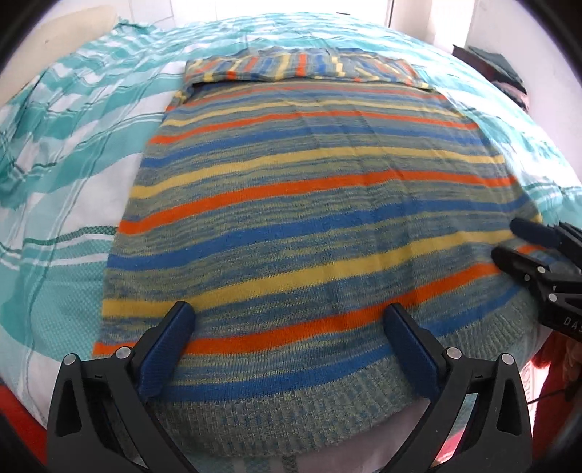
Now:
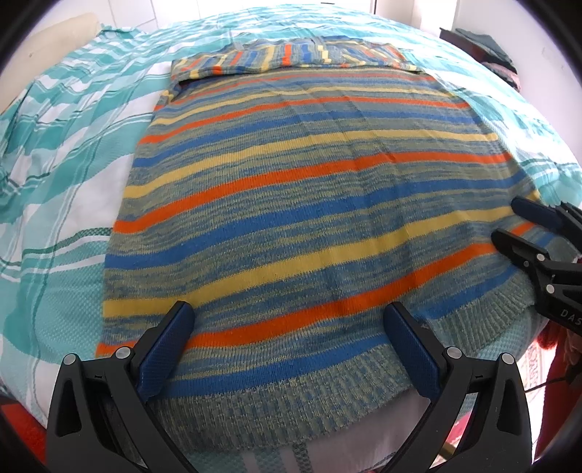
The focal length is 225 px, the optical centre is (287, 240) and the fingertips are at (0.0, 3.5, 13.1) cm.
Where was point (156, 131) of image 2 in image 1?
[167, 132]
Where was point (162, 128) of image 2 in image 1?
[173, 129]
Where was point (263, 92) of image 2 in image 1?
[276, 101]
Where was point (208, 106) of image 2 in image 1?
[221, 111]
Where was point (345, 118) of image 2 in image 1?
[356, 133]
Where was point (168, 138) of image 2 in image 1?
[179, 140]
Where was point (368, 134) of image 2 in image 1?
[378, 150]
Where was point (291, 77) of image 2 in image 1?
[304, 88]
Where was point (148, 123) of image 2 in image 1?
[160, 123]
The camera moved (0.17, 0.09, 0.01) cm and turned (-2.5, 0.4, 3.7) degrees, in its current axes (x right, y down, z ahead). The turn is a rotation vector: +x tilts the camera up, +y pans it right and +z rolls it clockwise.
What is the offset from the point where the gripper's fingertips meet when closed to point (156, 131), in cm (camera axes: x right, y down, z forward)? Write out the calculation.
Same point in image 1: (167, 132)
Lens distortion: too large to triangulate
Estimated depth ≈ 15.4 cm
Right of the camera ≈ -11.4 cm
Down from the camera ≈ -9.5 cm
Offset = (right, down, depth) − fingertips = (-11.4, -9.5, 15.4) − (0.0, 3.5, 13.1) = (-11.4, -13.0, 2.3) cm
If I closed now, would that point be between the fingertips? no
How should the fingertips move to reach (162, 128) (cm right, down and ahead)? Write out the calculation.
Same point in image 1: (173, 129)
Lens distortion: too large to triangulate
Estimated depth ≈ 15.6 cm
Right of the camera ≈ -10.9 cm
Down from the camera ≈ -9.8 cm
Offset = (right, down, depth) − fingertips = (-10.9, -9.8, 15.6) − (0.0, 3.5, 13.1) = (-10.9, -13.3, 2.5) cm
If I closed now, would that point be between the fingertips? no
